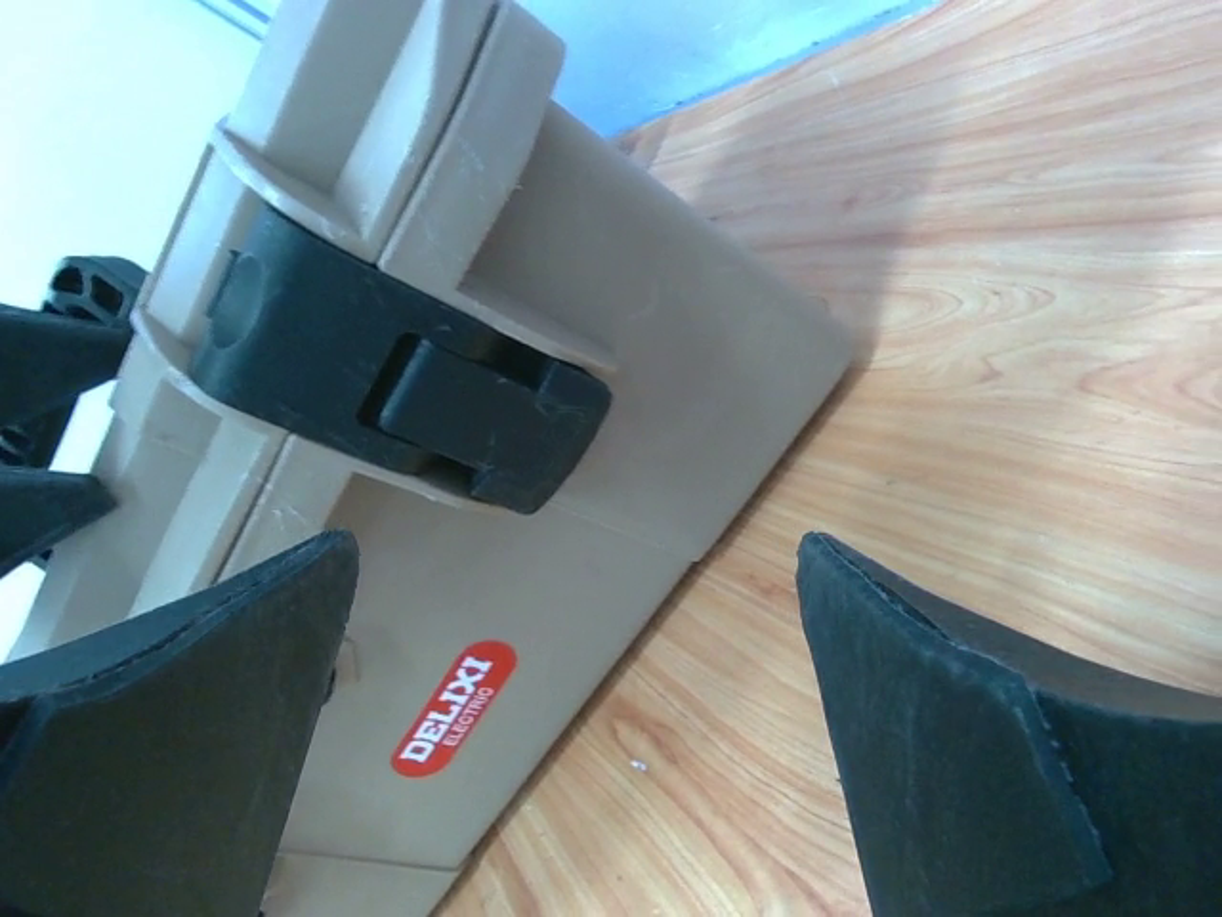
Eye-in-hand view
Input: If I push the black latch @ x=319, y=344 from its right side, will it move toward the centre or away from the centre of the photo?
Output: away from the centre
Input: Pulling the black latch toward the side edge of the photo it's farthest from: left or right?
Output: right
